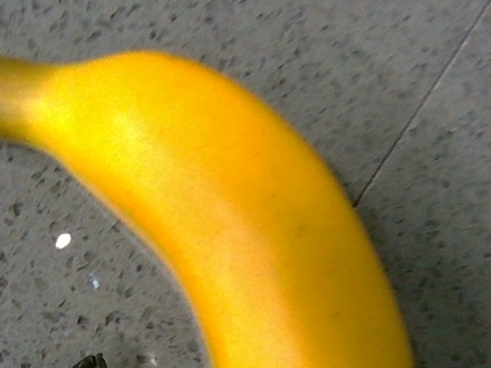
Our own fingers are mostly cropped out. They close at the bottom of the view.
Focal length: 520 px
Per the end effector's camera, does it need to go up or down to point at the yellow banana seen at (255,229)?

up

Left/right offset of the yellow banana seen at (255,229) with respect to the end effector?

left: 0.009 m

